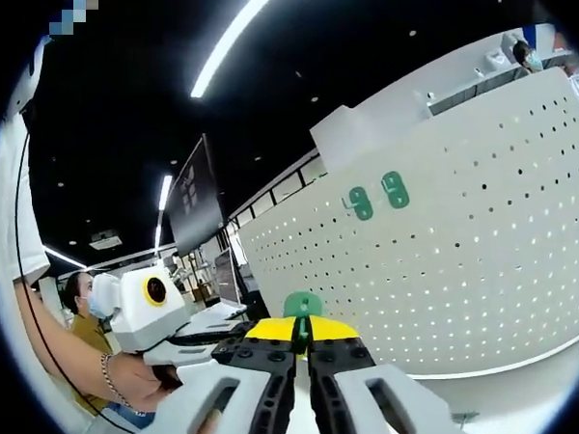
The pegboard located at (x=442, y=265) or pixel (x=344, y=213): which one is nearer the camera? The pegboard located at (x=442, y=265).
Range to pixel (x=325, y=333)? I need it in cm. 8.7 cm.
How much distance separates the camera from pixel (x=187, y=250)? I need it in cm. 89.5 cm.
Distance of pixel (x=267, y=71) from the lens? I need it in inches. 73.7 in.
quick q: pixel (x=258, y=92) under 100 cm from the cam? No.
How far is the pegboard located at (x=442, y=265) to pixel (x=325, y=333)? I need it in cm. 18.9 cm.
